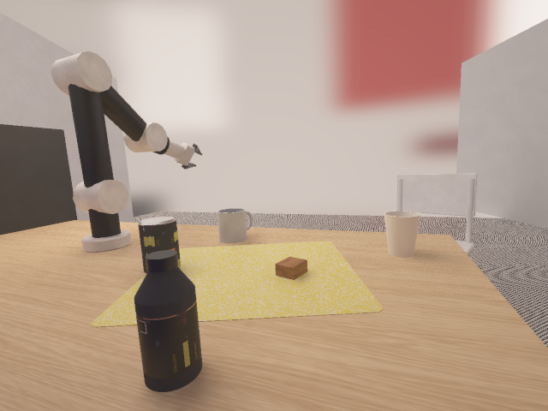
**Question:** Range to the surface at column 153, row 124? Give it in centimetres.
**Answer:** 95cm.

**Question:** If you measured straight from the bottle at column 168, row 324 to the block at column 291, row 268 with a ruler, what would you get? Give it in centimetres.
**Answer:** 28cm.

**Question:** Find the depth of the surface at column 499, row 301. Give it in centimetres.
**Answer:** 41cm.

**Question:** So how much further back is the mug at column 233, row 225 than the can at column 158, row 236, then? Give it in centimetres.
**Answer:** 22cm.

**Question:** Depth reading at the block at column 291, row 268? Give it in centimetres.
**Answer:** 52cm.

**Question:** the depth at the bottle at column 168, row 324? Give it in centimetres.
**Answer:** 27cm.

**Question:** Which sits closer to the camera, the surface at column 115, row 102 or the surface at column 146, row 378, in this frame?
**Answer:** The surface at column 146, row 378.

